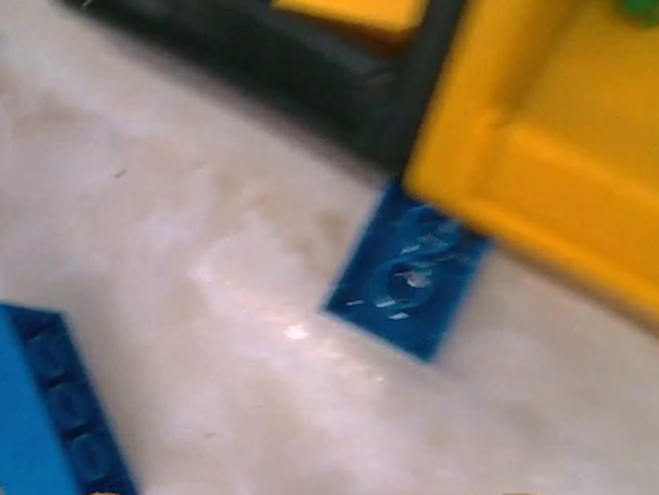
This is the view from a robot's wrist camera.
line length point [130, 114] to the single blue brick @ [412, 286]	11.2 cm
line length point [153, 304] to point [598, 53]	15.0 cm
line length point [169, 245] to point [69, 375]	4.9 cm
